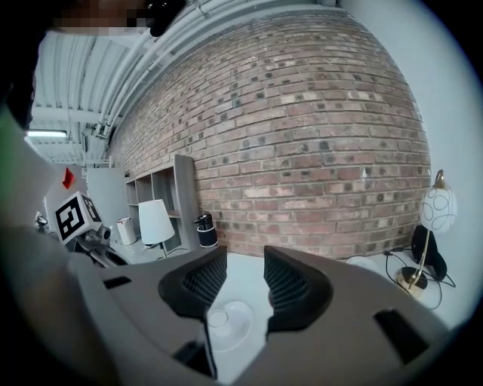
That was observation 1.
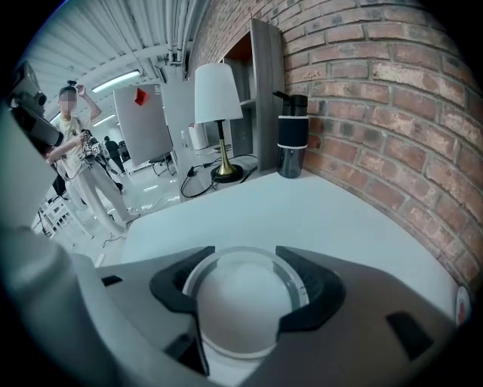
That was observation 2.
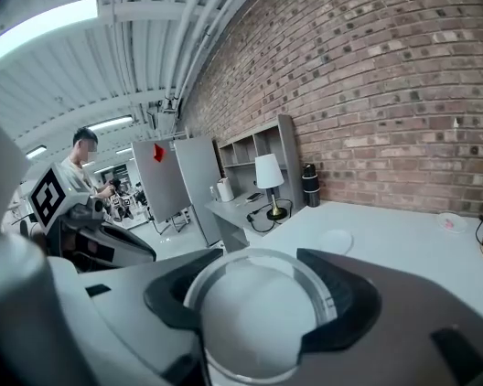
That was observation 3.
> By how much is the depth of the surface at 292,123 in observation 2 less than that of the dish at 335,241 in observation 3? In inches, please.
7.2 inches
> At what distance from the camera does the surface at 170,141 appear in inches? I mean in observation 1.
approximately 28.5 inches
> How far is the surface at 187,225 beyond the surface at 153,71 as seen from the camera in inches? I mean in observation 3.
approximately 49.4 inches
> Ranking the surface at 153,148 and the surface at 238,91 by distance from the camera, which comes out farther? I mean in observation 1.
the surface at 153,148
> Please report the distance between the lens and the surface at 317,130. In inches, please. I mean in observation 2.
approximately 12.3 inches
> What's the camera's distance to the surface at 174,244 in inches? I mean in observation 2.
approximately 7.7 inches
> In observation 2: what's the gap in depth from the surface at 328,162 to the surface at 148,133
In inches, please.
approximately 25.9 inches
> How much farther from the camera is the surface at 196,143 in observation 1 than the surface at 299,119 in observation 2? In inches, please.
14.8 inches
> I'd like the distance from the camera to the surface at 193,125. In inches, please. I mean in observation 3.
approximately 102.7 inches
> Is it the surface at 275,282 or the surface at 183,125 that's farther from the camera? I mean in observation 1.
the surface at 183,125
